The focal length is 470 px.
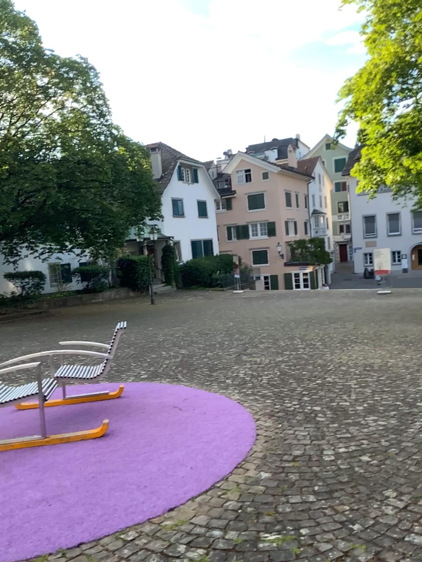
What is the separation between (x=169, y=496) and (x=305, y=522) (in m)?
0.85

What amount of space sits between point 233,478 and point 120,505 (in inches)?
29.4

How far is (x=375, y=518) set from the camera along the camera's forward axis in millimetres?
2420

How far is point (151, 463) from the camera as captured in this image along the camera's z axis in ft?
11.1

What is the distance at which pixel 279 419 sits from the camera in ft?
13.9

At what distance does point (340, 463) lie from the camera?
3162mm

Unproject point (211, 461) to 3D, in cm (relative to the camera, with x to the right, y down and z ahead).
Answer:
(1, 134, 336)

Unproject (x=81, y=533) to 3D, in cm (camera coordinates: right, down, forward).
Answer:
(-68, 136, 246)

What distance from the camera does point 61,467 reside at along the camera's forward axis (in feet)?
11.1

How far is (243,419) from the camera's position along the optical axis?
4.27 meters

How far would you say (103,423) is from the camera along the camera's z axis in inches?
169

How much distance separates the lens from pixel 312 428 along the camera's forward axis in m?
3.93

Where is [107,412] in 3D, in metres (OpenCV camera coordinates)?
(-1.02, 1.38, 4.67)

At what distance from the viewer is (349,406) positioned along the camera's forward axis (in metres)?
4.41
